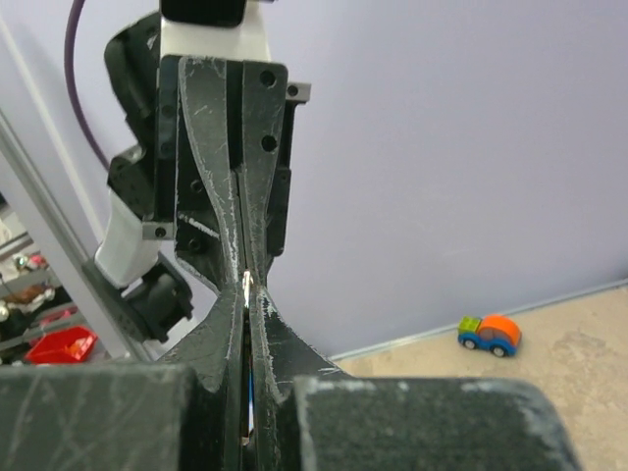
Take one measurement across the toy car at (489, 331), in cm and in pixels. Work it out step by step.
Real span ≈ 5.9 cm
Edges: (489, 316), (489, 349)
Apparent span = 349 - 316 = 33 px
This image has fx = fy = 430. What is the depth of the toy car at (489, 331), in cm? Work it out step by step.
Distance = focal length × real span / apparent span = 430 × 5.9 / 33 = 76.9 cm
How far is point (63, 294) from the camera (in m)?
1.710
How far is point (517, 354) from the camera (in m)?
0.733
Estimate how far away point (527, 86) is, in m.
0.684
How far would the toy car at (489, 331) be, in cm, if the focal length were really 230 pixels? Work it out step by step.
Distance = focal length × real span / apparent span = 230 × 5.9 / 33 = 41.1 cm
